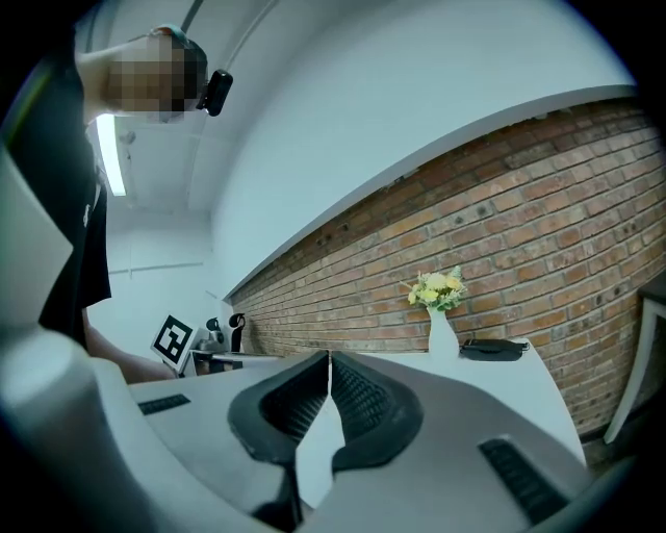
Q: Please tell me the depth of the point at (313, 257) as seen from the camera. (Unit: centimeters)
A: around 91.6 cm
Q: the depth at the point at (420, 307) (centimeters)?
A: around 54.8 cm
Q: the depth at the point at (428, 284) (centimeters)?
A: around 45.8 cm
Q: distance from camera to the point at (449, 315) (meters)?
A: around 0.479 m
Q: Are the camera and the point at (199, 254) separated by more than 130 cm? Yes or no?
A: yes
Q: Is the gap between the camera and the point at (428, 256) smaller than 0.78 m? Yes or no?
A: yes
